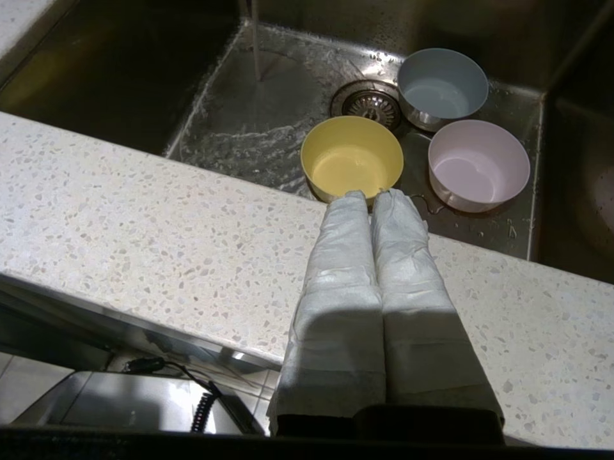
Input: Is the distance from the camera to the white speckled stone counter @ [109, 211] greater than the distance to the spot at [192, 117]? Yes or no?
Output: no
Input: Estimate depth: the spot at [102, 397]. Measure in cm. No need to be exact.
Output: approx. 74 cm
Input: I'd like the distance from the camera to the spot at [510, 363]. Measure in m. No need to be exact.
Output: approx. 0.21 m
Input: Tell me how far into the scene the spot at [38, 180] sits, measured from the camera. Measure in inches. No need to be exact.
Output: approx. 10 in
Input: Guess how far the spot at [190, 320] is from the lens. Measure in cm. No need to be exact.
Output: approx. 22 cm
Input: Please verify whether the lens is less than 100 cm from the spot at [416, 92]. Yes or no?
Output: yes
